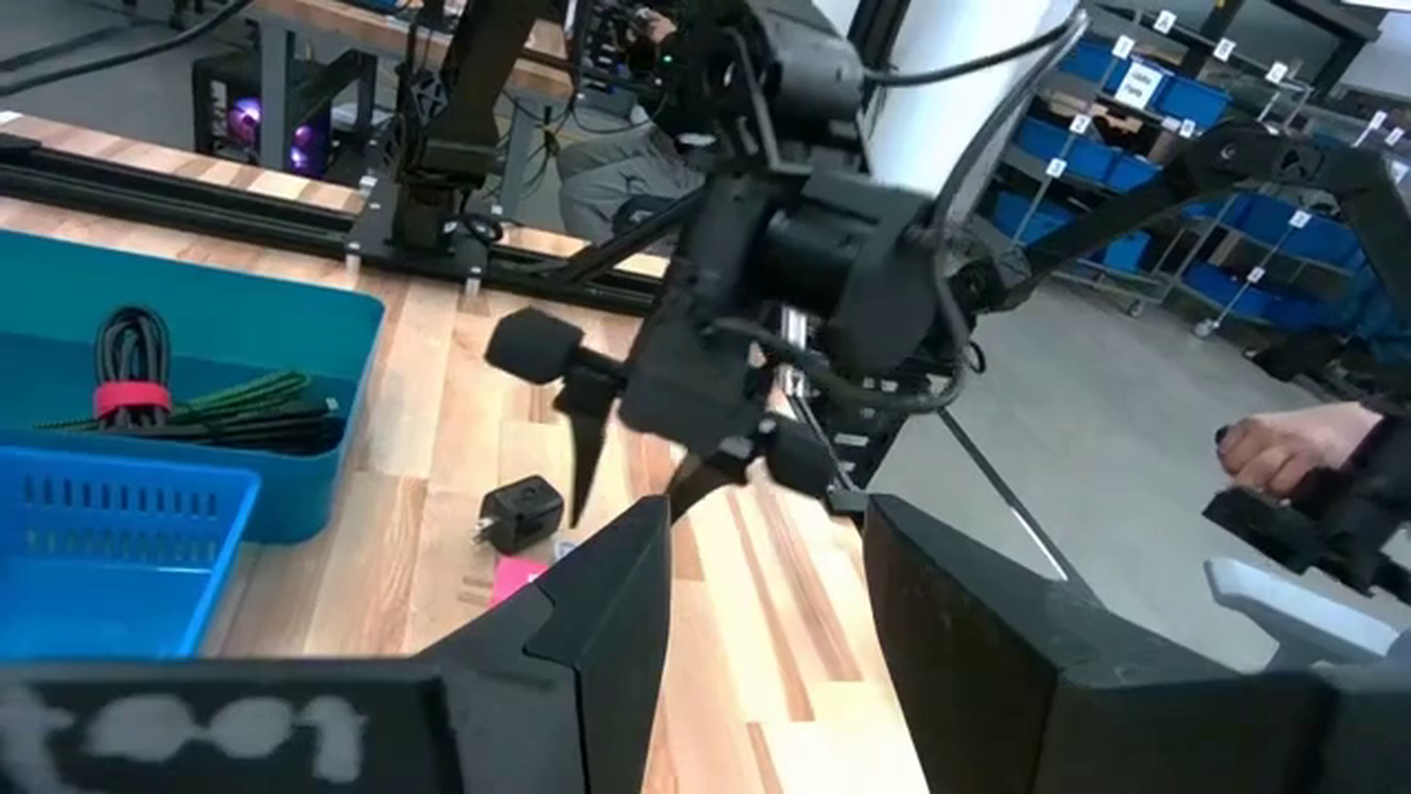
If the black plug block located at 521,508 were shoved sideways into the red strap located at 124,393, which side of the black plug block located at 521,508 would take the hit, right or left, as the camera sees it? Left
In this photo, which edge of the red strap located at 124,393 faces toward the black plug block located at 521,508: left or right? Right
